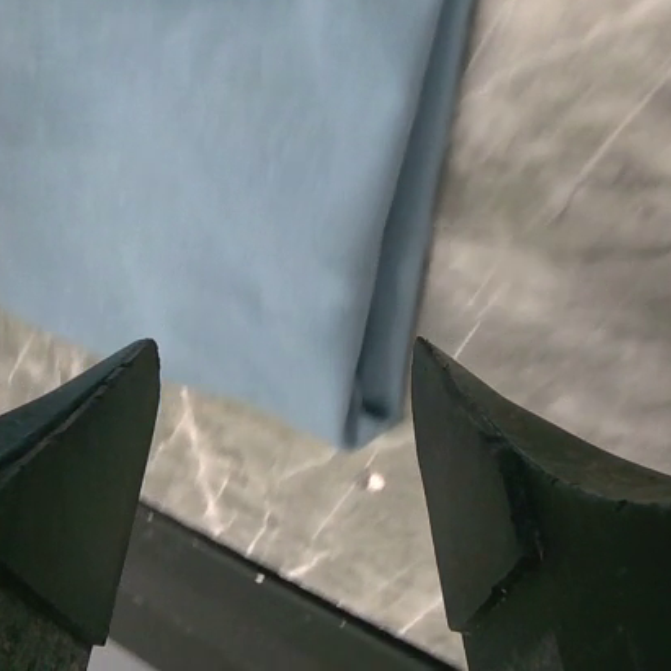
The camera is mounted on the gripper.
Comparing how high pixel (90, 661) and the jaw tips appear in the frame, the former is lower.
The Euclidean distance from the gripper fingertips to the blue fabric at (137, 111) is 12.9 centimeters.
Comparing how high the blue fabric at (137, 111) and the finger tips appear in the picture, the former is higher.
